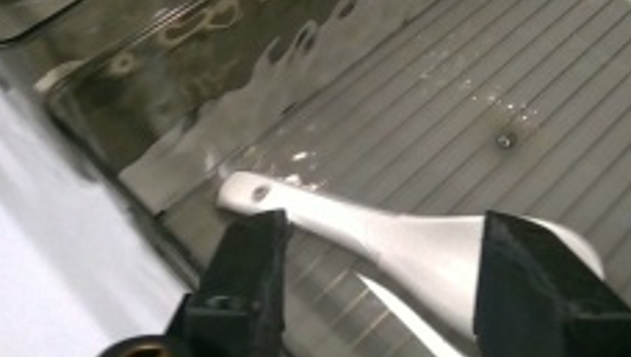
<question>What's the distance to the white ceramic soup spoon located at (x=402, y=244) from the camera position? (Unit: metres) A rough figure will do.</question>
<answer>0.20 m</answer>
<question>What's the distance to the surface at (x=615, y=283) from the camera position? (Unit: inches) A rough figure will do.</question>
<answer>8 in</answer>
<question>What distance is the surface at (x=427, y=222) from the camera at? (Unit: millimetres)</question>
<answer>205 mm</answer>
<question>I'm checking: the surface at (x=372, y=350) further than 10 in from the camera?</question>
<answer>no</answer>
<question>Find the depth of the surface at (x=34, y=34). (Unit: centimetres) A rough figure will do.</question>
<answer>18 cm</answer>
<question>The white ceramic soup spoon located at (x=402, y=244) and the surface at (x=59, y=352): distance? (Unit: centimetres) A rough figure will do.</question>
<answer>12 cm</answer>
